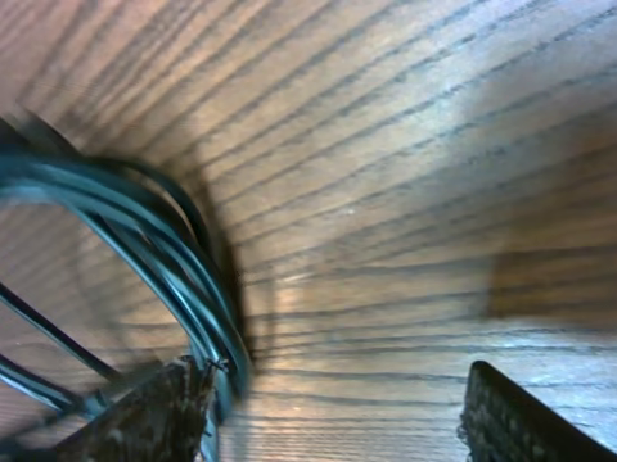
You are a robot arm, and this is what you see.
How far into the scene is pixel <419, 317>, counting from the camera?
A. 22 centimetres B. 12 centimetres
B

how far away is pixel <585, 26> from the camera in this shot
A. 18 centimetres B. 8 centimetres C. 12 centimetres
B

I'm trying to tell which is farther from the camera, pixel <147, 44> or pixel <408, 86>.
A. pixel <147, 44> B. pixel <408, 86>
A

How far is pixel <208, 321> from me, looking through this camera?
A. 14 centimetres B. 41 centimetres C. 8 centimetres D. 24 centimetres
A

